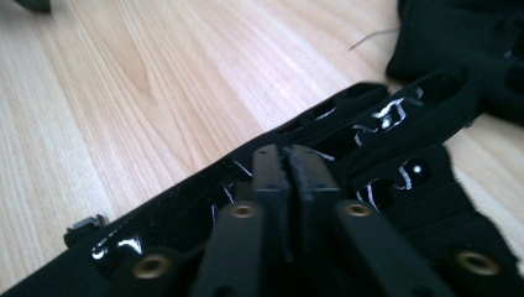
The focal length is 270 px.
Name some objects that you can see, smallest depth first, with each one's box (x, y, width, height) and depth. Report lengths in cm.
- black fabric: [6, 68, 511, 228], 11.9 cm
- black fabric: [387, 0, 137, 125], 13.2 cm

